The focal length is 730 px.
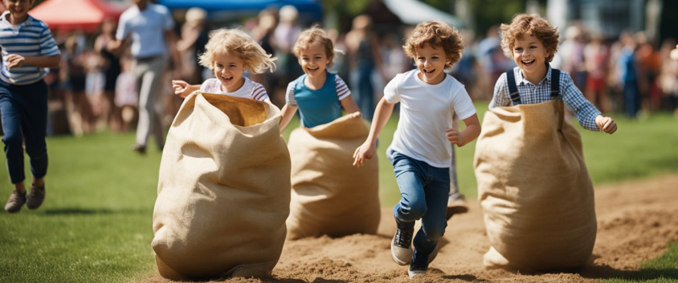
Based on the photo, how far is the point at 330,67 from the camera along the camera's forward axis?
249 inches

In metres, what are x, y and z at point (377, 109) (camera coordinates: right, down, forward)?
(0.27, -0.23, 5.21)

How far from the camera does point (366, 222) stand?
649 centimetres

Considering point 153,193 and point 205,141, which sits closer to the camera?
point 205,141

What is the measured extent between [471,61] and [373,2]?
26.0 ft

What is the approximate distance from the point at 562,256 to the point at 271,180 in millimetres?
2155

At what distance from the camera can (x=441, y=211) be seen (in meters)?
5.16

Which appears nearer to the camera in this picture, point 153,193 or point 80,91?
point 153,193

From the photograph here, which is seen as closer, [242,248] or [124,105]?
[242,248]

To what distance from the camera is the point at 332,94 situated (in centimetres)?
607

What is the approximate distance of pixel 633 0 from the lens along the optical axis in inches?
1214

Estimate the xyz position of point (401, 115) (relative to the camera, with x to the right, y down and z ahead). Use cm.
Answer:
(45, -18, 523)

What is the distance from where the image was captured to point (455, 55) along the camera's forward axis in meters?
5.08

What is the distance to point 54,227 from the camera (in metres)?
6.88

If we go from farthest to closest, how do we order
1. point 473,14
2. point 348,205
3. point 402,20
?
1. point 473,14
2. point 402,20
3. point 348,205

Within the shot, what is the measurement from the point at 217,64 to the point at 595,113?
265 centimetres

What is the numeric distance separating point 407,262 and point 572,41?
1594cm

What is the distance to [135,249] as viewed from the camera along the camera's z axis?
20.2ft

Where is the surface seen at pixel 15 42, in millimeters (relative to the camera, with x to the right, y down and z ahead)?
(-2750, -839, 6207)

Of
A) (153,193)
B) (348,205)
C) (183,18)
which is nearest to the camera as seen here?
(348,205)

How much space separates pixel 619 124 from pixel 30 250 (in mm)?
15428

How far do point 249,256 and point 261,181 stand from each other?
0.50m

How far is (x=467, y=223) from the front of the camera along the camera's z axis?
23.7 feet
